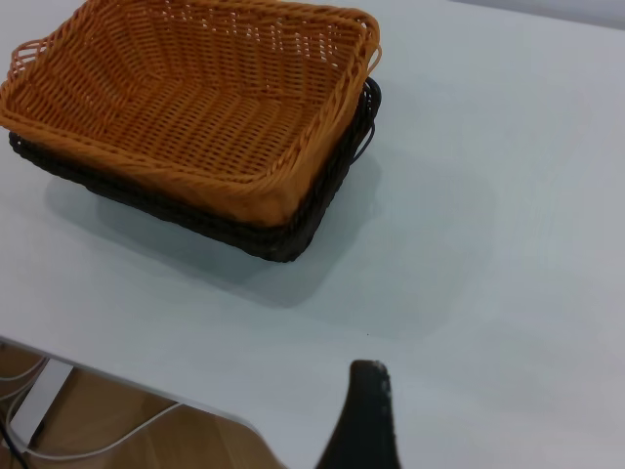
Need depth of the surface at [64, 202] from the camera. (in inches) ~22.7 inches
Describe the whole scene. An empty orange-brown woven basket is stacked on a black one towards the left of a white tabletop, and the rest of the table is bare. Past the table's near edge, a brown floor with some cables and a white object can be seen. A dark, blurry shape pokes in at the bottom of the picture.
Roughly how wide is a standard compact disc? A standard compact disc is 12 centimetres across.
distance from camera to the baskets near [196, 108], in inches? ~24.1 inches
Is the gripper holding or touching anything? No, the gripper doesn't appear to be holding or touching anything.
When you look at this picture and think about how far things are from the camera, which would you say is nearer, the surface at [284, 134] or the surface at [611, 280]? The surface at [611, 280]
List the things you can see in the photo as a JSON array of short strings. ["orange-brown woven basket", "black basket", "white table", "brown floor", "cables", "white object on the floor", "dark blurry shape at the bottom edge"]
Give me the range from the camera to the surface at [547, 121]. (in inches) ~23.5 inches
